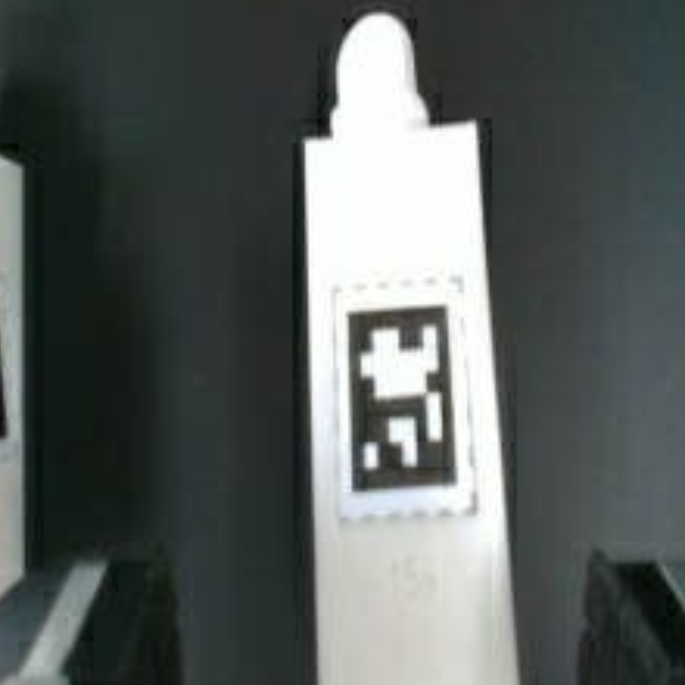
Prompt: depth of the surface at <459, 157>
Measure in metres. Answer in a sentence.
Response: From the viewpoint of this photo, the surface at <459, 157> is 0.099 m away.

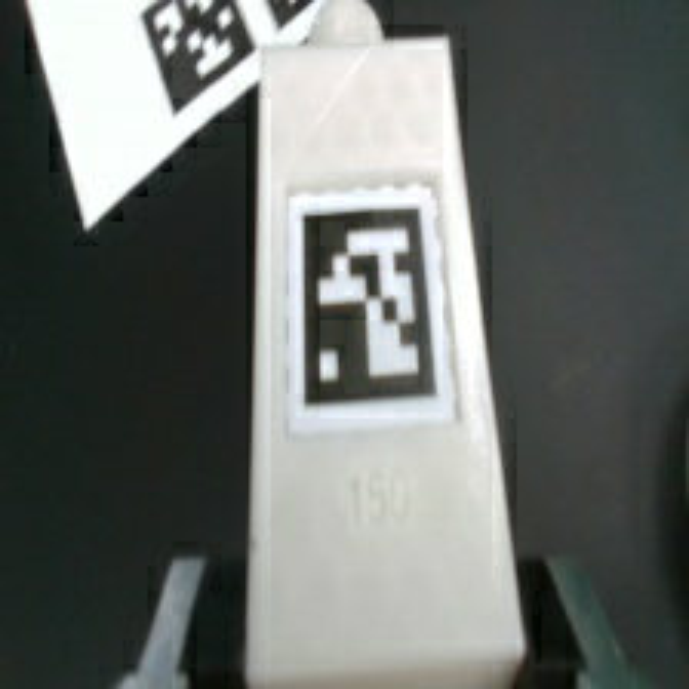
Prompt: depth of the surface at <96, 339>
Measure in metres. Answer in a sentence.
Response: From the viewpoint of this photo, the surface at <96, 339> is 0.233 m away.

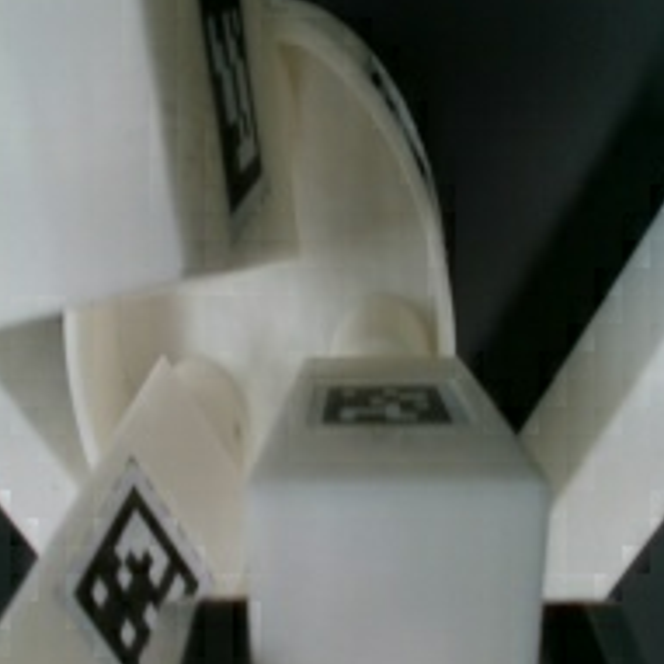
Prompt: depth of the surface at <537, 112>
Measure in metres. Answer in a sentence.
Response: From the viewpoint of this photo, the surface at <537, 112> is 0.146 m away.

